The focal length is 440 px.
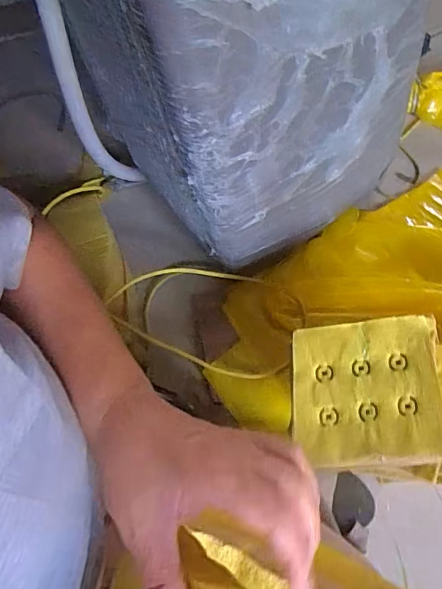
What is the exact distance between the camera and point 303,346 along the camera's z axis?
637 millimetres

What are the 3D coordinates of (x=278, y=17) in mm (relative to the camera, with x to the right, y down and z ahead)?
(57, -293, 406)

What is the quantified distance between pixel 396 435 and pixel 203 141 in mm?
431

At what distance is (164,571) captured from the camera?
28.8 centimetres

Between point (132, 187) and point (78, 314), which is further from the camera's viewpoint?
point (132, 187)

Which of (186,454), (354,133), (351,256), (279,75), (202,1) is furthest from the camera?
(351,256)

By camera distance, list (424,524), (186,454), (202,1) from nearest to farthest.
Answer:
(186,454)
(202,1)
(424,524)

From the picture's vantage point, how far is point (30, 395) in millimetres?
276

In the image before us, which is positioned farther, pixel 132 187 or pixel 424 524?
pixel 132 187

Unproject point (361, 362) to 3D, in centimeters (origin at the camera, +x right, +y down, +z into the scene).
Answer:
(19.3, 8.5, 60.3)

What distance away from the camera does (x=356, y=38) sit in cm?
49.1

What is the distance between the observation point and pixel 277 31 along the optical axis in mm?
424

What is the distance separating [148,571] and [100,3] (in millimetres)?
520

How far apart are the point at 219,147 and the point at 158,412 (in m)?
0.35

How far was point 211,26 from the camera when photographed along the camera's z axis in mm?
397

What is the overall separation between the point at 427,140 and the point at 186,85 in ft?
2.65

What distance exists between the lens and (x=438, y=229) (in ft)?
2.92

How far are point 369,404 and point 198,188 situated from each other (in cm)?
37.3

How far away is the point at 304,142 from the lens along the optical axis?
0.61 meters

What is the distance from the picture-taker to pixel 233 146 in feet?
1.83

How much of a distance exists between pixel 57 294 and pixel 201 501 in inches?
7.19

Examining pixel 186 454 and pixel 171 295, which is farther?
pixel 171 295

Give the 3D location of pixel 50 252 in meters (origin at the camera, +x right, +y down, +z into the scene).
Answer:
(-0.136, -0.042, 0.395)
